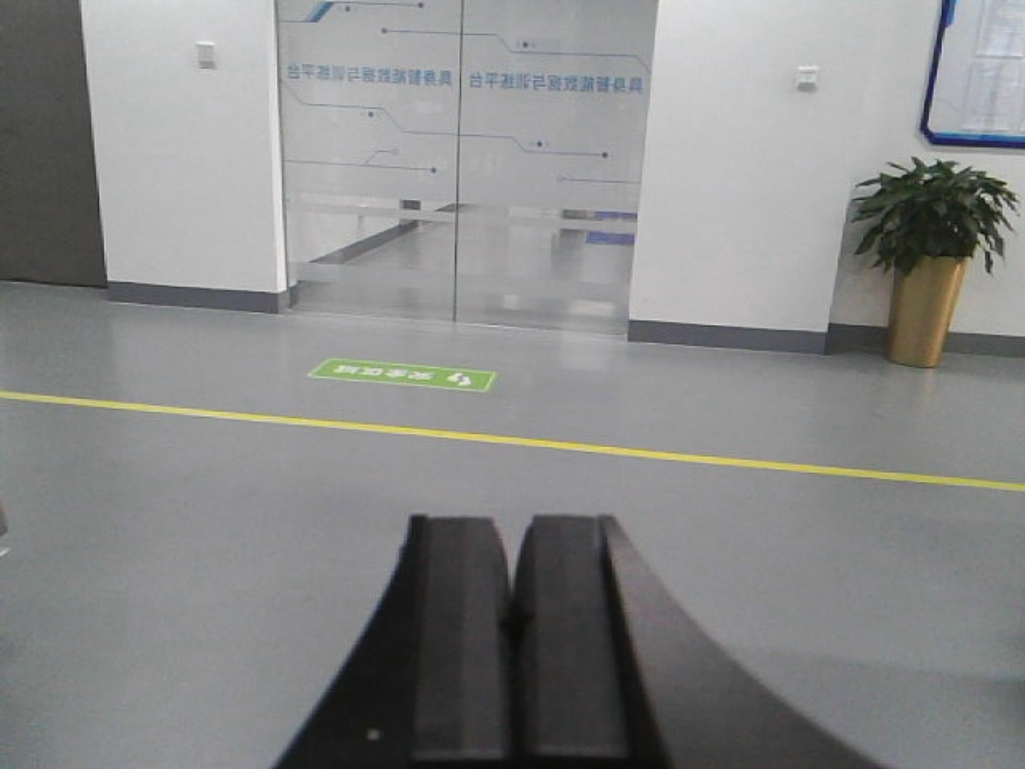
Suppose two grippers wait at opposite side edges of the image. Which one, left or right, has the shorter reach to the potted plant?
right
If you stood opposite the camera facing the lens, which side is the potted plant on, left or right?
left
